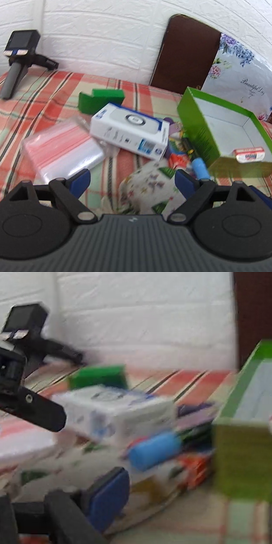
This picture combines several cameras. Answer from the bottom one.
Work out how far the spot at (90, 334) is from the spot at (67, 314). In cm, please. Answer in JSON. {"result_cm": 7.2}
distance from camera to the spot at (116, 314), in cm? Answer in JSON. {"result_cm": 60.7}
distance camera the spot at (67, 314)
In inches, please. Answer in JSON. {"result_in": 26.1}
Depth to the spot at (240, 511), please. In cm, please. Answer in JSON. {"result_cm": 20.3}
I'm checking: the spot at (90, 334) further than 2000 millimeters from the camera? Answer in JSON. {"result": false}
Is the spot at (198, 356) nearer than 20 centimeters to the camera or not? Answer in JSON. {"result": false}
